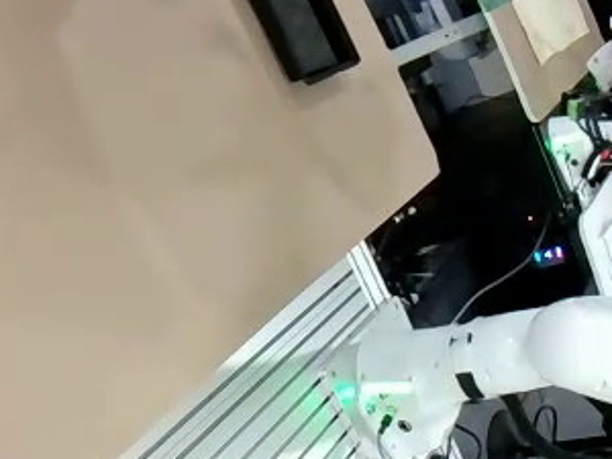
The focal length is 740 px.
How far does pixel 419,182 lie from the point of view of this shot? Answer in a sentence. In this image, the depth of pixel 419,182 is roughly 1057 millimeters.
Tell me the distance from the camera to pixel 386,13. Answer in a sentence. Looking through the camera, pixel 386,13 is about 2156 millimeters away.
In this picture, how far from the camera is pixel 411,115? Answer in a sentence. From the viewpoint of this photo, pixel 411,115 is 1090 millimeters away.
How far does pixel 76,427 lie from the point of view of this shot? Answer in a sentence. Pixel 76,427 appears at a camera distance of 554 millimeters.
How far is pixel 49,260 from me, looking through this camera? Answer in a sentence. Judging by eye, pixel 49,260 is 581 millimeters from the camera.
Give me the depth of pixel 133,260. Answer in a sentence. The distance between the lens and pixel 133,260 is 647 millimeters.
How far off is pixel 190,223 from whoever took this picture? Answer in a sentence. The distance from the camera to pixel 190,223 is 709 millimeters.
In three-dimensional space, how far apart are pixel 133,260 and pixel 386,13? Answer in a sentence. Pixel 133,260 and pixel 386,13 sit about 1699 millimeters from each other.
